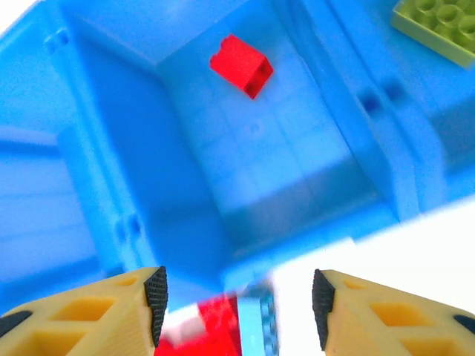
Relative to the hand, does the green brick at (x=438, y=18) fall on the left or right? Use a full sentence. Relative to my fingers, the green brick at (x=438, y=18) is on my right.
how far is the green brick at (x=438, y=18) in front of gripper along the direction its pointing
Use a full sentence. The green brick at (x=438, y=18) lies ahead of the gripper tips, along the gripper axis, by 6.5 in.
